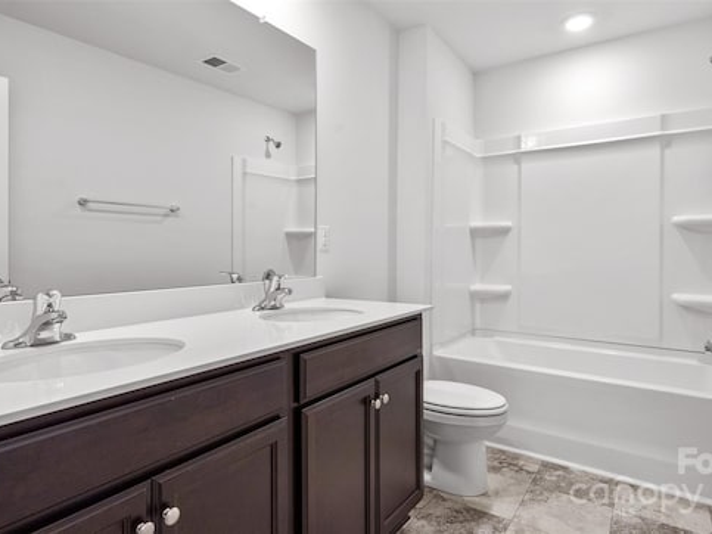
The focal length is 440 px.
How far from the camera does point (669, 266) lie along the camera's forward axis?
108 inches

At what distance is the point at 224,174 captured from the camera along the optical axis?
5.62 ft

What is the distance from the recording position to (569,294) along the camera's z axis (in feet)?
10.0

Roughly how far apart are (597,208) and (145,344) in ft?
9.45

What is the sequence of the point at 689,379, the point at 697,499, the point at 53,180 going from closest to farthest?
1. the point at 53,180
2. the point at 697,499
3. the point at 689,379

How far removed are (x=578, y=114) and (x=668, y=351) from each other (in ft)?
5.38

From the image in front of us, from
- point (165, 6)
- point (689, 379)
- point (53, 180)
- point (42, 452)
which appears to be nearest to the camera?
point (42, 452)

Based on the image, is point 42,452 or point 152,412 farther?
point 152,412

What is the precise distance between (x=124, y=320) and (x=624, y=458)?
238cm

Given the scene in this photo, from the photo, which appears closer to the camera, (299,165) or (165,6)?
(165,6)

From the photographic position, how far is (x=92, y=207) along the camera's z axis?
130 cm

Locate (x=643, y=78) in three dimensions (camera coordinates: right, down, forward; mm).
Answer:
(1825, -1193, 2811)

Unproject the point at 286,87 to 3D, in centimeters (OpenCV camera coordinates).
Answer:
(-31, -79, 197)

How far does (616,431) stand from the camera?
2.26 metres

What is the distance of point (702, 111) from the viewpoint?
2.62 meters

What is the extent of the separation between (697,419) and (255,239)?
86.1 inches

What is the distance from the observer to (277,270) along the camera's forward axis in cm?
198

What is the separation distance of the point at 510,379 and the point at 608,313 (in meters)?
0.92

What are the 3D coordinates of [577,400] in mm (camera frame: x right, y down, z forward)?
(1182, 713, 2369)

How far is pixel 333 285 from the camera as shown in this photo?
2255 millimetres

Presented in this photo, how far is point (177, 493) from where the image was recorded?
865 mm

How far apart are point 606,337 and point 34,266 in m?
3.09

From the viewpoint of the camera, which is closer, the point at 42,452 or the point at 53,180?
the point at 42,452
